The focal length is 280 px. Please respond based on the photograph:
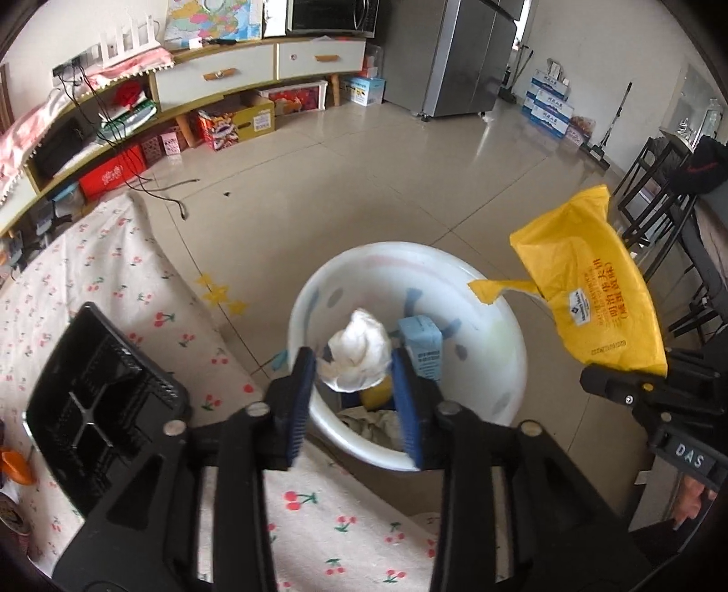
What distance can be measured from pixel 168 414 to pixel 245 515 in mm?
131

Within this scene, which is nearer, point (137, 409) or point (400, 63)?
point (137, 409)

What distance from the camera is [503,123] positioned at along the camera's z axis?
157.7 centimetres

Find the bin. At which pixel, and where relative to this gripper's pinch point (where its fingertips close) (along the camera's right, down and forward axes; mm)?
(510, 346), offset (134, 16, 76)

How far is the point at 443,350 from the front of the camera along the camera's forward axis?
30.4 centimetres

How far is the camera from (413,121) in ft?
4.025

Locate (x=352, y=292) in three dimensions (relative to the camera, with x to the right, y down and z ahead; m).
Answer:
(0.000, 0.006, 0.269)

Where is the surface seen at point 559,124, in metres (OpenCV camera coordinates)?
(1.950, -1.528, 1.749)

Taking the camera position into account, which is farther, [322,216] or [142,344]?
[322,216]

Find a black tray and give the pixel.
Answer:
[100,396]

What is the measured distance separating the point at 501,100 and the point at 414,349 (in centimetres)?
322.9

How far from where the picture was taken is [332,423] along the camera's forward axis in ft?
0.493

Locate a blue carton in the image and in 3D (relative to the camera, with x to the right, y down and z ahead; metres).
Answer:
(421, 344), at (0.068, 0.057, 0.265)

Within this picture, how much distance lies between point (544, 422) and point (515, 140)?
1677 millimetres

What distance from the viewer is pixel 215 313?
52.3 cm

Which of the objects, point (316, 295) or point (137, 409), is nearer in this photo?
point (137, 409)

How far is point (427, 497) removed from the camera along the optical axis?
36.6 centimetres

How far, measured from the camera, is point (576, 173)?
52.92 inches

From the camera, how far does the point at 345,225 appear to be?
0.709 m

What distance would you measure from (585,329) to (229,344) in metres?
0.532
